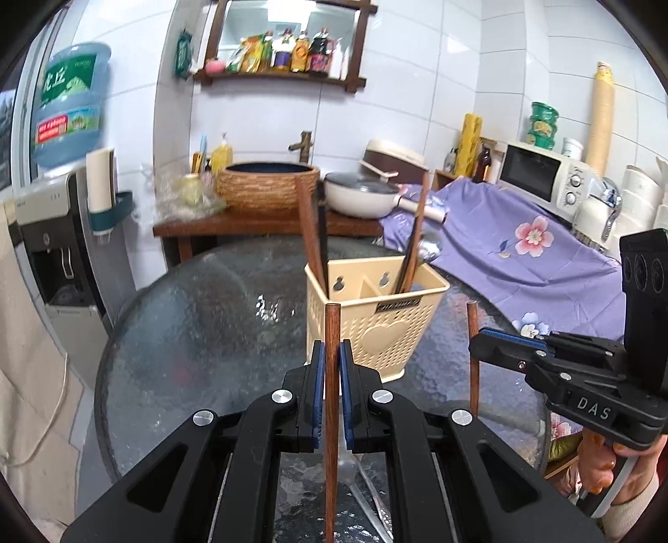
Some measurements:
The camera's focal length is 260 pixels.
(1) Ranking pixel 285,175 and the upright brown wooden chopstick at pixel 331,334 by distance from the camera, which comes out farther?
Solution: Pixel 285,175
(2) Need to know the nearer one: pixel 325,163 or the purple flowered cloth at pixel 521,250.
Solution: The purple flowered cloth at pixel 521,250
(3) What's the distance from my viewpoint to the woven basin at pixel 267,183?
Solution: Roughly 73 centimeters
(4) What is the distance between the cream utensil holder at pixel 375,321 and the upright brown wooden chopstick at pixel 331,334, measured point to point?
Solution: Roughly 13 centimeters
(5) what is distance of the white pan at pixel 363,196 to the camera
Solution: Roughly 81 centimeters
(6) As seen in the photo, which lies farther from the camera: pixel 459,196 or the cream utensil holder at pixel 375,321?
Solution: Pixel 459,196
(7) Please report the distance between the lens and pixel 175,157.
Solution: Roughly 79 centimeters
(8) I need to know if pixel 263,401 is closer than 5 centimeters to the camera. (Y/N)
Solution: N
